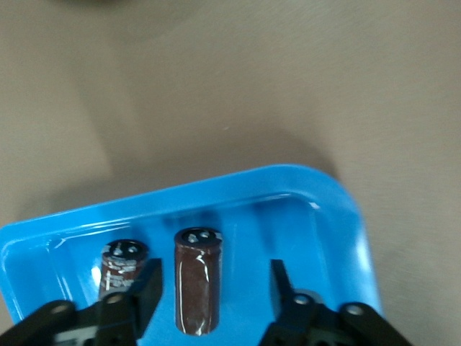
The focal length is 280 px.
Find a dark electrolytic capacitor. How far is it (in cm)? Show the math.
Position in the image: (197, 249)
Opposite edges: (176, 281), (220, 281)
Size in pixels = 220 - 176 = 44 px
Actual size ≈ 2.6 cm
Depth = focal length · actual size / size in pixels = 280 · 2.6 / 44 = 16.5 cm
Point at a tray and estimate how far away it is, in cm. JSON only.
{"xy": [287, 213], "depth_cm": 16.6}
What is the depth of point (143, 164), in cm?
19.0
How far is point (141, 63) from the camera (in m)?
0.175
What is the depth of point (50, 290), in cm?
22.7
